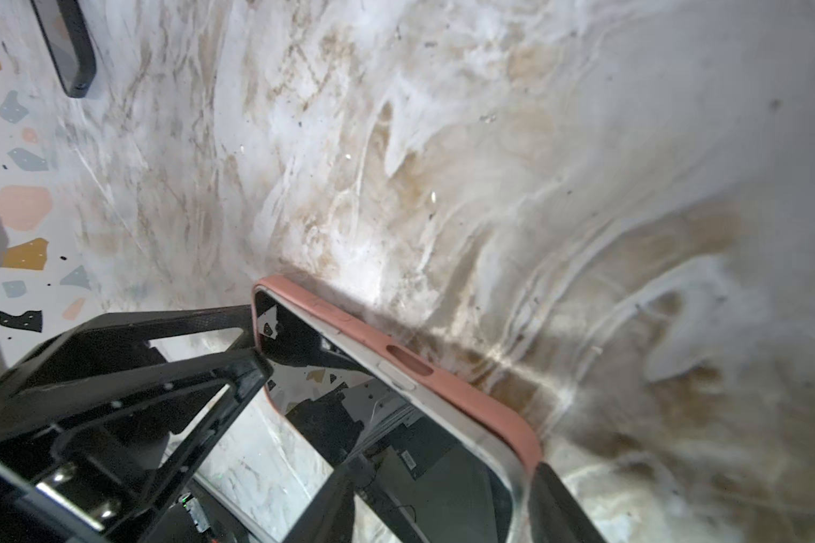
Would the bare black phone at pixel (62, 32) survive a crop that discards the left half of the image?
no
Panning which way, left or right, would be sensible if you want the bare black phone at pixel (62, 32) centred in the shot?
left
